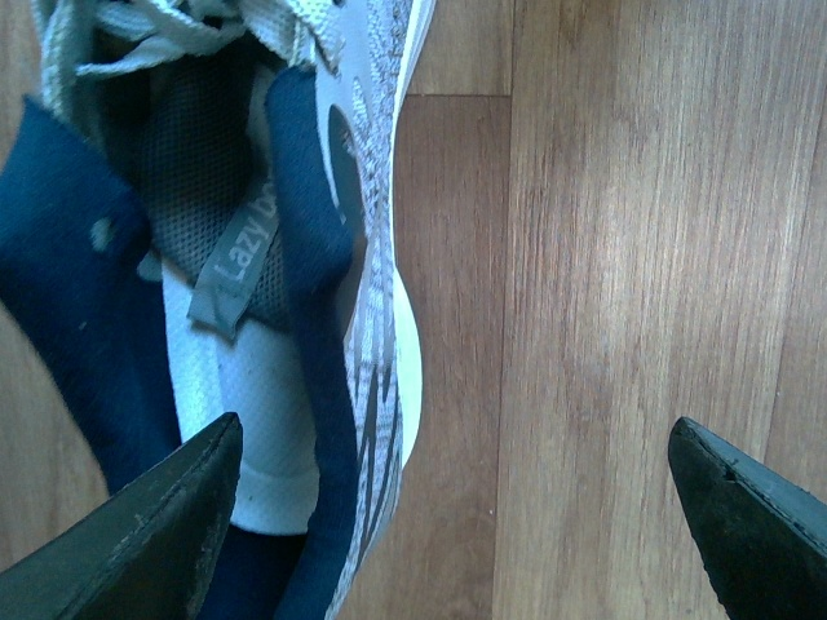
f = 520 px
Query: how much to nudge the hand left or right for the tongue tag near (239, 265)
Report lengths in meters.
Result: Left 0.055 m
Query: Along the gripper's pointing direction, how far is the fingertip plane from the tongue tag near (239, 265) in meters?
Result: 0.051 m
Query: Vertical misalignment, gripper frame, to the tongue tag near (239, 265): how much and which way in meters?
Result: Up 0.012 m
